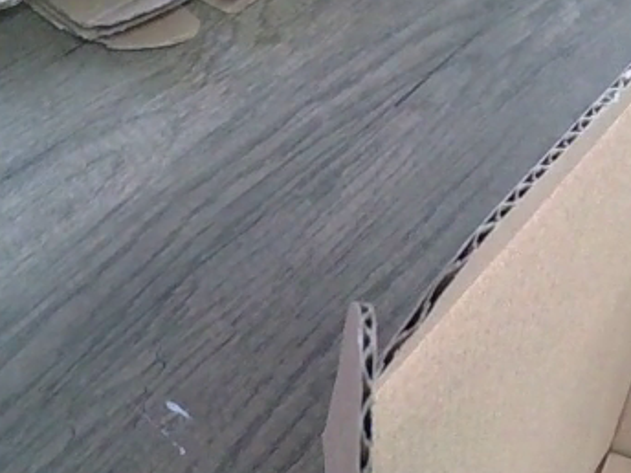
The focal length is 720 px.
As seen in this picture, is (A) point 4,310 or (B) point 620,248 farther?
(A) point 4,310

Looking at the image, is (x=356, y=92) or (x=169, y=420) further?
(x=356, y=92)

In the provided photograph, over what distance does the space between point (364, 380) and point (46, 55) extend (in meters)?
0.353

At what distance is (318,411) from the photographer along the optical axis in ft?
0.966

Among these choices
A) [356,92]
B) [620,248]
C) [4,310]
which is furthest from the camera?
[356,92]

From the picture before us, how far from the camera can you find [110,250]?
0.328 m

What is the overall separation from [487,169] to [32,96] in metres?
0.230

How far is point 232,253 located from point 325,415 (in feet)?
0.283

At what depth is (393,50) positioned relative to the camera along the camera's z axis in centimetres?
39.5

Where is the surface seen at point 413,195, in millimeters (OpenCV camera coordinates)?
(48, -19, 350)

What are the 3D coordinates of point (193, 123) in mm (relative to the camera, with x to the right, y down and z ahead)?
(-61, -55, 365)

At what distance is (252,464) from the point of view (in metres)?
0.283

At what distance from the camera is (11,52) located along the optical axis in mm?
382

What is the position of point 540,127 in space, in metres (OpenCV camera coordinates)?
(0.116, -0.056, 0.375)

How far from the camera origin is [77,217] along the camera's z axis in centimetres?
33.6

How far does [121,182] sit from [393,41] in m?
0.165

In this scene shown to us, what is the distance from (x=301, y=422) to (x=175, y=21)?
0.734 ft

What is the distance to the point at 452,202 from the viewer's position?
0.349m

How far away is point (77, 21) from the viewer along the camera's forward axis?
1.228 ft

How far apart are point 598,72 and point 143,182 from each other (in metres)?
0.249

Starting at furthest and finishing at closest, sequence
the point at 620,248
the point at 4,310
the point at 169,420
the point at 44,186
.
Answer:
the point at 44,186 > the point at 4,310 > the point at 169,420 > the point at 620,248

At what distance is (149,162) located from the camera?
353mm

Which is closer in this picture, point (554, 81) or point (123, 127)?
point (123, 127)
